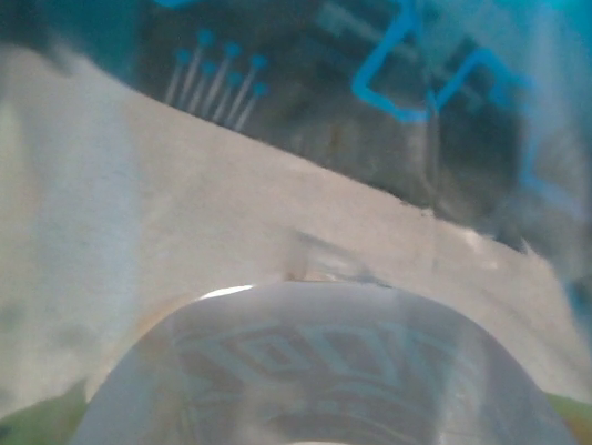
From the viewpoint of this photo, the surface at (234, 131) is 65.6 cm away.
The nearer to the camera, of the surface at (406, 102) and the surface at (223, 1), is the surface at (223, 1).
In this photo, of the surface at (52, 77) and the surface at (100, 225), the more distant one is the surface at (52, 77).
